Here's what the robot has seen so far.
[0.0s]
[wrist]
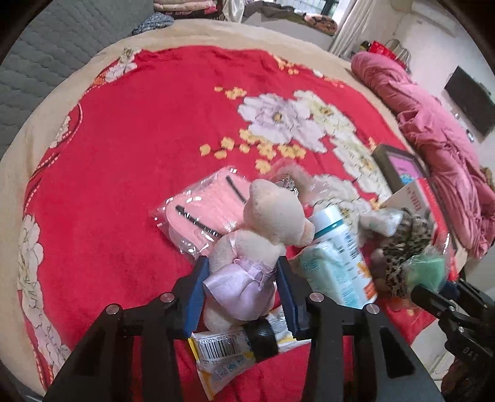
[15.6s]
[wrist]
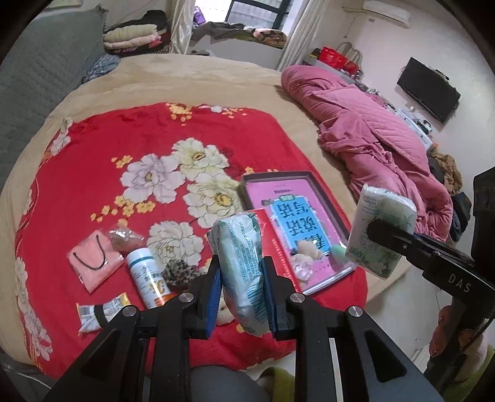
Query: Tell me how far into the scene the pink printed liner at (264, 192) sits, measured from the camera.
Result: The pink printed liner at (264, 192) sits about 48.0cm away.
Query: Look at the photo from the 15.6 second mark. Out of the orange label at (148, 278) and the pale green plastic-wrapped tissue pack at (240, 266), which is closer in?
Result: The pale green plastic-wrapped tissue pack, I think.
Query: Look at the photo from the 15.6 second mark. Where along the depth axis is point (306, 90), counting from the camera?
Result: I'd say 86.9cm.
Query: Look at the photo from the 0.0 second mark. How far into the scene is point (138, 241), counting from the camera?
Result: It's about 15.0cm away.
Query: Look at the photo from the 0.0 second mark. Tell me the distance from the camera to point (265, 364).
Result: Somewhere near 12.8cm.
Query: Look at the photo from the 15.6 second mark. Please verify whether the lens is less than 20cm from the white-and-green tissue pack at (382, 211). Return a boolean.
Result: True
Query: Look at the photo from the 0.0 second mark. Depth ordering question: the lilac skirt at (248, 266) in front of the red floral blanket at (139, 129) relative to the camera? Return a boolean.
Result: True
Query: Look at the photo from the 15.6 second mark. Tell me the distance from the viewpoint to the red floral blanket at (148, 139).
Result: About 48.2cm from the camera.
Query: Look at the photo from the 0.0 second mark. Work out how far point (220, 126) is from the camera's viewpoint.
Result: Estimated at 25.4cm.
